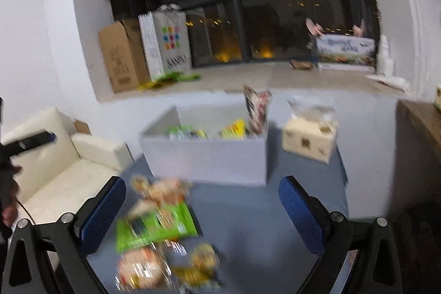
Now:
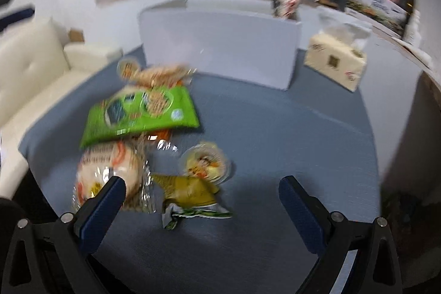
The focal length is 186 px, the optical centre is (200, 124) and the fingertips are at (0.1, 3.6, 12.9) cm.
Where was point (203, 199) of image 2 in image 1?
[203, 281]
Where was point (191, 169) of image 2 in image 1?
[195, 264]
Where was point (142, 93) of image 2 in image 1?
[154, 210]
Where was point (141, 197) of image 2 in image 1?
[166, 283]
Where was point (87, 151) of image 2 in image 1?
[124, 255]
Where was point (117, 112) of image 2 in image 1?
[139, 227]
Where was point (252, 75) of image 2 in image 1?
[236, 179]
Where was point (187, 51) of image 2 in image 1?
[182, 168]
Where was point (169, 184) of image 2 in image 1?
[182, 274]
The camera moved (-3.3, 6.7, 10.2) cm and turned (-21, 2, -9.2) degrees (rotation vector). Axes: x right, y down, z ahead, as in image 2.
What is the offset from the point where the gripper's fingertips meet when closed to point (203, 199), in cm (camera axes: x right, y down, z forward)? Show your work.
Same point in image 1: (203, 281)
Lens distortion: too large to triangulate
Depth by eye ≈ 14.3 cm
Right of the camera ≈ 0.2 cm
Down from the camera ≈ 6.1 cm
Offset = (right, down, depth) − fingertips = (0.2, 6.1, 14.3) − (0.1, 3.6, 12.9) = (0.1, 2.5, 1.4) cm
Would the fingertips close on that exact spot? no
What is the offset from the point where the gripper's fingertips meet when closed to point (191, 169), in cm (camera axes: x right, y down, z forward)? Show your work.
Same point in image 1: (195, 264)
Lens distortion: too large to triangulate
Depth by eye ≈ 17.0 cm
Right of the camera = (x − centre x) × depth / focal length = (191 − 200) × 17.0 / 186 = -0.8 cm
Down from the camera = (y − centre y) × depth / focal length = (169 − 124) × 17.0 / 186 = 4.1 cm
Offset = (right, down, depth) − fingertips = (-0.8, 4.1, 17.0) − (0.1, 3.6, 12.9) = (-0.9, 0.5, 4.1) cm
Would the fingertips close on that exact spot? no
